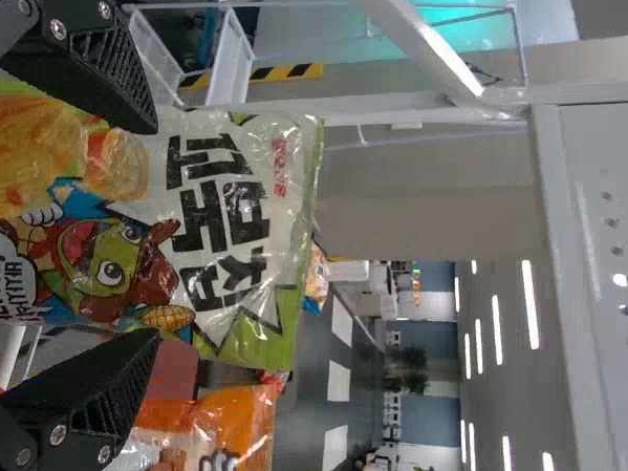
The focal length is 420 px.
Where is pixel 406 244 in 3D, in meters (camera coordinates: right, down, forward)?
(0.451, 0.046, 2.023)

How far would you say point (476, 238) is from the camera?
6.234 feet

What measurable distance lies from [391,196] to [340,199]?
199 millimetres

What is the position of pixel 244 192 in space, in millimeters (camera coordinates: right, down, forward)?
(-41, -26, 246)

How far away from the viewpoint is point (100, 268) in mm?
217

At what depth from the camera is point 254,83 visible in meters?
1.90

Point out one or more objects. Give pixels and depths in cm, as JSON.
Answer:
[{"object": "green-and-white bag", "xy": [224, 221], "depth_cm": 23.8}]

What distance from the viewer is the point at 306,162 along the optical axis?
0.27 meters

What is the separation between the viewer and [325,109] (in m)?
0.28

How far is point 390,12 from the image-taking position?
20.2cm

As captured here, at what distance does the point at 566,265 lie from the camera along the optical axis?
0.22 meters

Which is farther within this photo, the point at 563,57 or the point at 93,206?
the point at 563,57

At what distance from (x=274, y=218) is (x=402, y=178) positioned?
1385 millimetres

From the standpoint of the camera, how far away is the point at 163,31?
2008mm

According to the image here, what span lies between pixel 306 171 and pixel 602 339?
18.8 centimetres

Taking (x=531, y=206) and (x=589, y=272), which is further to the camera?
(x=531, y=206)

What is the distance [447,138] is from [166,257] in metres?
1.49
